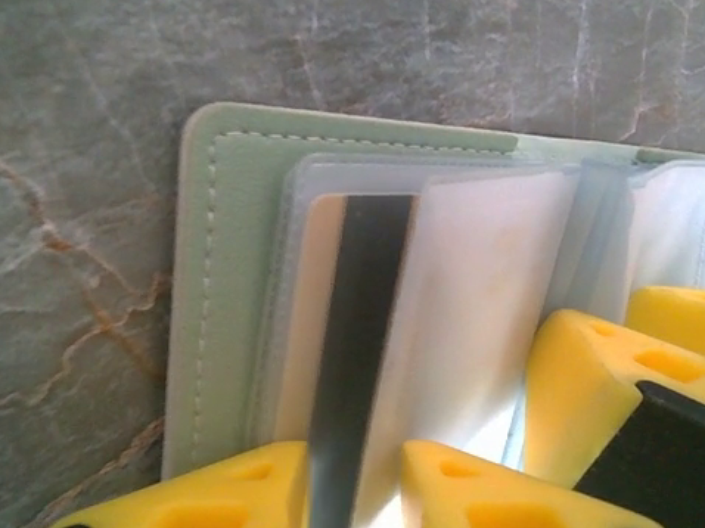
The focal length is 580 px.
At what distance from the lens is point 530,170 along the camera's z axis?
0.105 metres

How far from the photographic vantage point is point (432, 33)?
8.7cm

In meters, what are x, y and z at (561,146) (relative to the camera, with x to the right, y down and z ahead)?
(0.041, -0.023, 0.113)

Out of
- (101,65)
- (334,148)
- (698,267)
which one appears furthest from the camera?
(698,267)

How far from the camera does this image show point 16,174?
0.063 meters

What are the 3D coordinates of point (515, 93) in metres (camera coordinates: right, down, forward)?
(0.029, -0.030, 0.102)

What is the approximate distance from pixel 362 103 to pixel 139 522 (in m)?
0.062

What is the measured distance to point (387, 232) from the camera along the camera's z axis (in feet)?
0.298

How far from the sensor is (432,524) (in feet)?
0.219

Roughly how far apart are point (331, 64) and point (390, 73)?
0.035 feet

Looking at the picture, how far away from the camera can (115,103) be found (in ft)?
0.216

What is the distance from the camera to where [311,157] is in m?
0.081

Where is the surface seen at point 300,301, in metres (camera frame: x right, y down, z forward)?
(-0.008, 0.006, 0.086)

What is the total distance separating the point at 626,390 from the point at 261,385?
0.055m

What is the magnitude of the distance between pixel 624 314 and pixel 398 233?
6.8 cm

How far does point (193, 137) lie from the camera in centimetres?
7.2

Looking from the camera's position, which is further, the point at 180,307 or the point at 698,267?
the point at 698,267

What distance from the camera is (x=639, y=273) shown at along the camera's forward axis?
133 mm

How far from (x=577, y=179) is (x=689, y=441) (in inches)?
2.18

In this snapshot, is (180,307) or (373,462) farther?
(373,462)

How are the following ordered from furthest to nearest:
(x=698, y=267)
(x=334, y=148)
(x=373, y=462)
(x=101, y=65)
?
(x=698, y=267)
(x=373, y=462)
(x=334, y=148)
(x=101, y=65)

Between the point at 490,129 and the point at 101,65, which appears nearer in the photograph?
the point at 101,65
